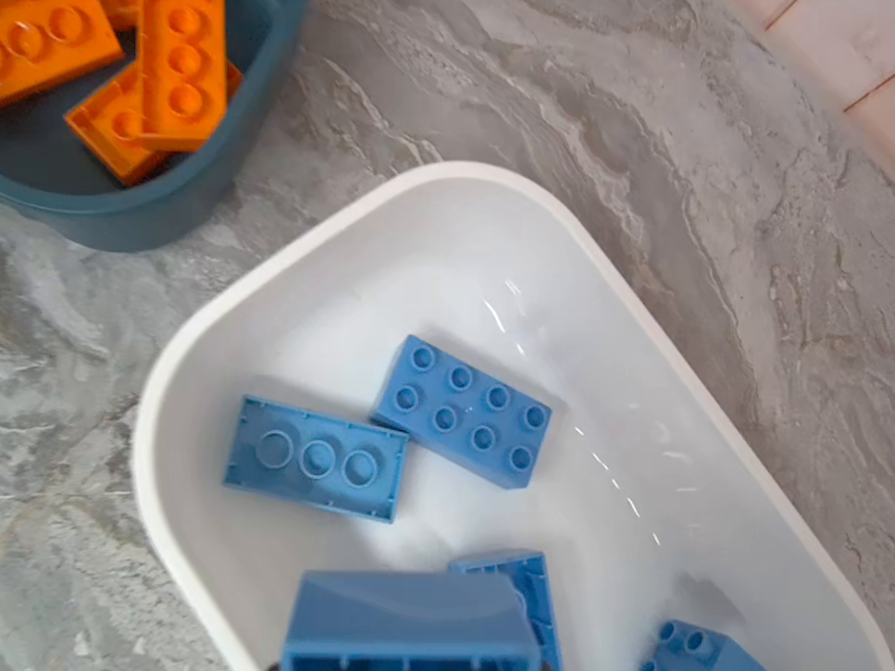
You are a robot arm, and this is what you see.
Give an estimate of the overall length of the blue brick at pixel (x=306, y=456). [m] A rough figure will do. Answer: About 0.06 m.
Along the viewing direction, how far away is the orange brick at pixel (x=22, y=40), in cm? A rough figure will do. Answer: About 24 cm.
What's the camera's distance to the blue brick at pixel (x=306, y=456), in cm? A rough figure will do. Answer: About 23 cm.
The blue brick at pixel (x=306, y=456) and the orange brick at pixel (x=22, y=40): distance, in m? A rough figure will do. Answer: About 0.19 m.
